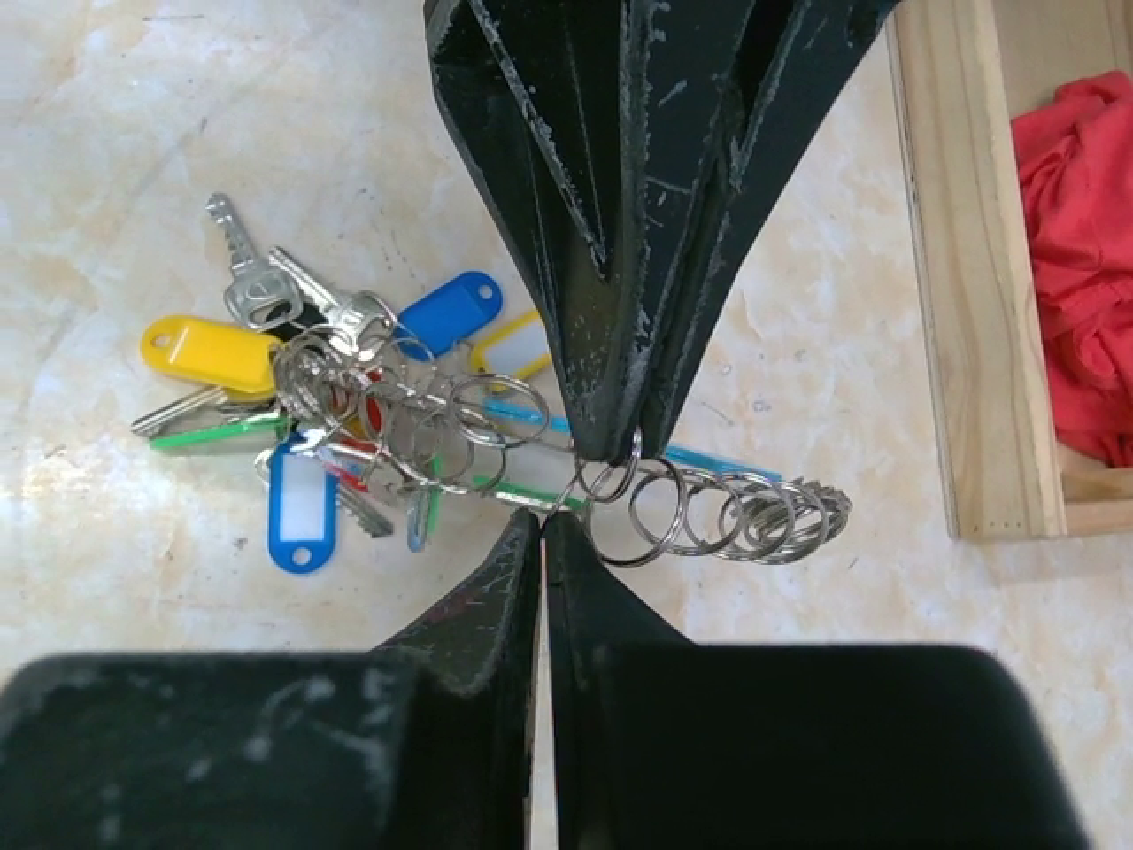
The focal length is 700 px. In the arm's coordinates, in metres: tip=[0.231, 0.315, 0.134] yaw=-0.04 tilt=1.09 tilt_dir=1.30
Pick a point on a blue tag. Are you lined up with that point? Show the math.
Blue tag: at (454, 310)
Spot straight below the gripper: (417, 534)
Gap right in the image: about 0.010 m
Gap up in the image: about 0.086 m
Image right, in the arm's axes = (cos(yaw), sin(yaw)) = (cos(-0.04), sin(-0.04)) = (0.999, -0.040)
Image up, in the arm's axes = (-sin(yaw), cos(yaw)) = (0.040, 0.999)
Move = gap right * image right + gap up * image up = 0.010 * (0.999, -0.040) + 0.086 * (0.040, 0.999) = (0.013, 0.086) m
New position = tip + move = (0.231, 0.315) + (0.013, 0.086) = (0.244, 0.401) m
Length of the move = sqrt(0.013^2 + 0.086^2) = 0.087 m
Lined up (within 0.02 m)? 0.087 >= 0.02, so no
